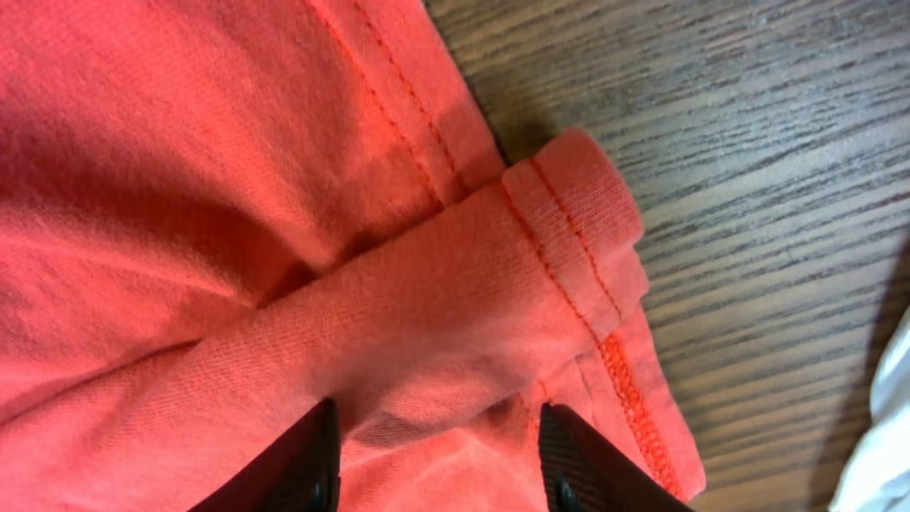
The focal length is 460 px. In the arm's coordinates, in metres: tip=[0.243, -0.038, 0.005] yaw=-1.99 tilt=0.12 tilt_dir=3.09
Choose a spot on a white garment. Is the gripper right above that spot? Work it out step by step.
White garment: pixel (873, 489)
Going straight down, the gripper lands at: (449, 406)
Error right in the image ≈ 0.126 m
Error up in the image ≈ -0.050 m
Image right, in the arm's axes = (cos(yaw), sin(yaw)) = (cos(-1.99), sin(-1.99)) = (-0.407, -0.913)
Image up, in the arm's axes = (-sin(yaw), cos(yaw)) = (0.913, -0.407)
Move = error right · image right + error up · image up = 0.126 · (-0.407, -0.913) + (-0.050) · (0.913, -0.407) = (-0.097, -0.095) m
New position = tip + move = (0.243, -0.038) + (-0.097, -0.095) = (0.146, -0.133) m
Distance to move = √((-0.097)² + (-0.095)²) = 0.136 m
Lined up (within 0.02 m)? 0.136 ≥ 0.02, so no
